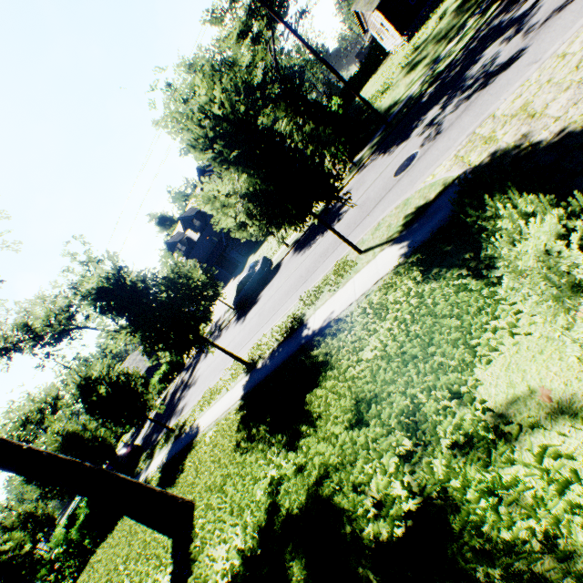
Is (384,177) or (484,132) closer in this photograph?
(484,132)

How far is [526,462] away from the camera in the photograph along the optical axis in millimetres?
2225

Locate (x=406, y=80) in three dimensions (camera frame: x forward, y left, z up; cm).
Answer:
(1967, -778, 1423)

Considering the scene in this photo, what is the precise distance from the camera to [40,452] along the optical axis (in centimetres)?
659

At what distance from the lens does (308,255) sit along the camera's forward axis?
1514 centimetres

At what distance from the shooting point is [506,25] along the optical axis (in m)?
10.4

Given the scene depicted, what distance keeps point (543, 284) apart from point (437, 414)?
1766 millimetres

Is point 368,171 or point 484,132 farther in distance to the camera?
point 368,171

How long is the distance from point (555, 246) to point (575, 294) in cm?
52

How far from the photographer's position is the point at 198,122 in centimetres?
732

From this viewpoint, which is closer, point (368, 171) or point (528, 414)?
point (528, 414)

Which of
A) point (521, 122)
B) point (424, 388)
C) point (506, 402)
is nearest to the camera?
point (506, 402)

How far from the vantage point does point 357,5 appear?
2914 cm

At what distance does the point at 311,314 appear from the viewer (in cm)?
956

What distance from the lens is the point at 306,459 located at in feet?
15.5

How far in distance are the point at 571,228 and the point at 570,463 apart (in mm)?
2356

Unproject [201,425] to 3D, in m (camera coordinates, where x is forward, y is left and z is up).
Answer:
(12.83, 3.95, -5.91)

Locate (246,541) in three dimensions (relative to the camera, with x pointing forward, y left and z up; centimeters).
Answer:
(464, 72, -398)

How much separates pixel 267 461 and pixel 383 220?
7252mm

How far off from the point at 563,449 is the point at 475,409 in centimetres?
76

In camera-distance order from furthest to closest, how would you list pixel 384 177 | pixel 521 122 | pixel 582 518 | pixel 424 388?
pixel 384 177 > pixel 521 122 > pixel 424 388 > pixel 582 518

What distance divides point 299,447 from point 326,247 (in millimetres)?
9375

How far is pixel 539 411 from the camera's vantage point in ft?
7.98
